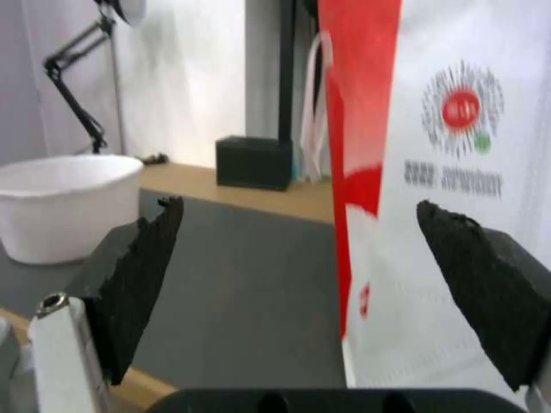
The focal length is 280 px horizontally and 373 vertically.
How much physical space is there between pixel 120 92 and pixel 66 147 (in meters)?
0.340

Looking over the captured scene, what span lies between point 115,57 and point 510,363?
4.124ft

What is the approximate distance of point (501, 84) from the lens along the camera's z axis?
17.5 cm

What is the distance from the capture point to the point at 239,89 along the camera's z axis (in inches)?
35.36

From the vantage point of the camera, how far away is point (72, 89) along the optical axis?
1.083 metres

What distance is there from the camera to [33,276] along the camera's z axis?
0.411 m

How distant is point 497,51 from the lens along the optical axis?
6.89 inches

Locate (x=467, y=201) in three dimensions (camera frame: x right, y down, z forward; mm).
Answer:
(128, -2, 187)

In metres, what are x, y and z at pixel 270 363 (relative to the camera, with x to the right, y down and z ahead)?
(-0.007, 0.125, 0.296)

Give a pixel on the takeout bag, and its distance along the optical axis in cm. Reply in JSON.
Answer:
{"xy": [437, 189], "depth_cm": 19.4}

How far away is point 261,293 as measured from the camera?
393 millimetres

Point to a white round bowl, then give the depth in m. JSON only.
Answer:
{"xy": [62, 203], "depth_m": 0.391}

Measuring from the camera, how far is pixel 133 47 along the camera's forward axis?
39.64 inches

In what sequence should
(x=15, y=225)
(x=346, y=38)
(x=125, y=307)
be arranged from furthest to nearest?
(x=15, y=225) → (x=346, y=38) → (x=125, y=307)

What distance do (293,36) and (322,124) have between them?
2.313 ft

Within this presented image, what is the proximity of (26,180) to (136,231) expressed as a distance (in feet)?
1.927

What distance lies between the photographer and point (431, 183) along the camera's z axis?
0.196 m

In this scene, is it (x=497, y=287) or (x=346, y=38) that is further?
(x=346, y=38)

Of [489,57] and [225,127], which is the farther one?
[225,127]
